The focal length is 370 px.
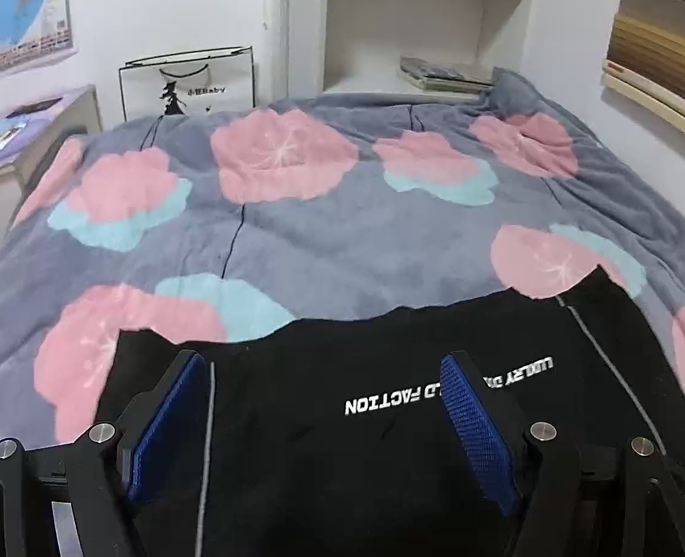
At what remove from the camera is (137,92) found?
758mm

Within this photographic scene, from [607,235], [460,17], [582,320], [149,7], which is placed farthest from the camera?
[460,17]

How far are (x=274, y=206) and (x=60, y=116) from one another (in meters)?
0.618

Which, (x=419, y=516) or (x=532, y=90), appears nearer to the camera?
(x=419, y=516)

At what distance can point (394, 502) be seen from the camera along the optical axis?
200 mm

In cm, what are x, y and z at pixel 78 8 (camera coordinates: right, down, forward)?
(-70.3, -70.9, 60.8)

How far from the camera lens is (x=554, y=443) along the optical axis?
0.232 feet

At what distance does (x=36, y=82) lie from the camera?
2.250 feet

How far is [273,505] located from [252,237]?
1.199 ft

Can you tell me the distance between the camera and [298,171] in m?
0.628

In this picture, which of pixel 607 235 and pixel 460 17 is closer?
pixel 607 235

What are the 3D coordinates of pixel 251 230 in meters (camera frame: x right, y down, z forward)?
(-0.127, -0.066, 0.510)

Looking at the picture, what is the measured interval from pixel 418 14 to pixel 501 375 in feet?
3.427

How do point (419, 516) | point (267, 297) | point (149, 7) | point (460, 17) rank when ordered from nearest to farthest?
point (419, 516)
point (267, 297)
point (149, 7)
point (460, 17)

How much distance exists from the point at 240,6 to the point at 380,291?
838mm

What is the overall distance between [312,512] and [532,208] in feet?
1.911

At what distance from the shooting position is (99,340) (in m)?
0.347

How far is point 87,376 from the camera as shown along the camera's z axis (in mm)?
314

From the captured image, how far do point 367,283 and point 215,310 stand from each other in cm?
18.0

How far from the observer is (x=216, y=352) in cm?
29.7

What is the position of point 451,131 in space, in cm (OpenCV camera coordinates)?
(25.1, -32.9, 77.6)

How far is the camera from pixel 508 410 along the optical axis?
8.7 centimetres
